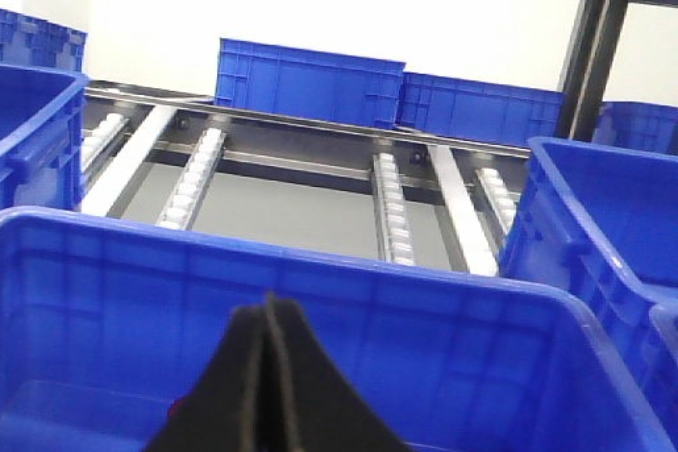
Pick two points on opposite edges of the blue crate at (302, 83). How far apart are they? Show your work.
Actual size ≈ 39.2 cm
Opposite edges: (217, 71), (398, 96)
Size in pixels = √((398 − 217)² + (96 − 71)²) = 183 px
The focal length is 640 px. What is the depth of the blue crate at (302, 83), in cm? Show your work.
Depth = focal length × actual size ÷ size in pixels = 640 × 39.2 ÷ 183 = 137.1 cm
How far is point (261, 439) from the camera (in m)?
0.091
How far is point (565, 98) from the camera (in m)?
1.642
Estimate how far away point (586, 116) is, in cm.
163.6
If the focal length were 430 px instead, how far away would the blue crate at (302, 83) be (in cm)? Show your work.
Depth = focal length × actual size ÷ size in pixels = 430 × 39.2 ÷ 183 = 92.1 cm
